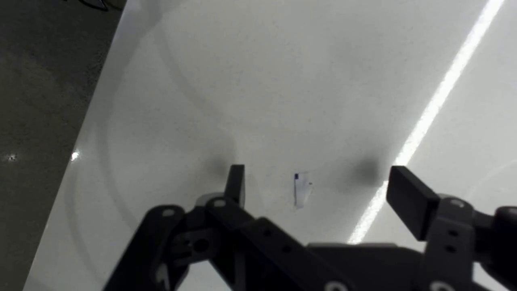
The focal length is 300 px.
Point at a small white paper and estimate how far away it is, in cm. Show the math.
Pixel: (301, 190)
Edge pixels: (303, 172), (303, 207)
Size in the image = 207 − 172 = 35 px
Physical size ≈ 2.2 cm
Distance from the camera = focal length × physical size ÷ size in the image = 300 × 2.2 ÷ 35 = 18.9 cm
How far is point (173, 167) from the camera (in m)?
0.172
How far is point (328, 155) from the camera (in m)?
0.171
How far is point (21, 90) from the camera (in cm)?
104.6
